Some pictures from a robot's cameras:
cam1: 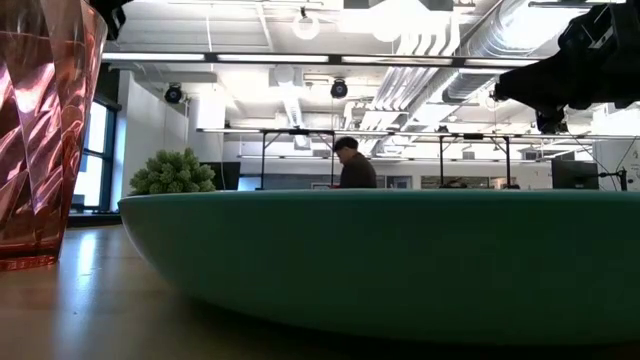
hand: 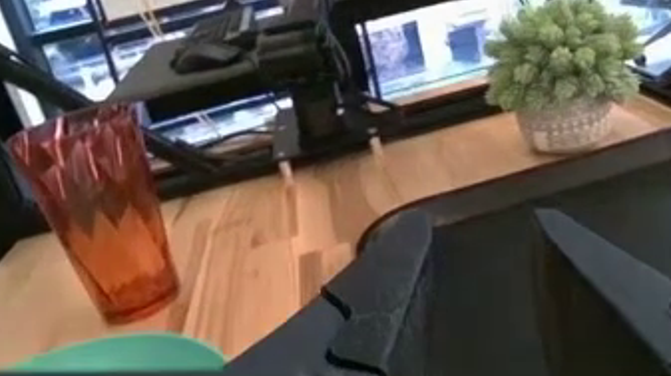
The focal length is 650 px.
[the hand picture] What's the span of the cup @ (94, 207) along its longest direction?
around 173 mm

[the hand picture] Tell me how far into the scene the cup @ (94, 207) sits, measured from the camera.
It's roughly 481 mm from the lens.

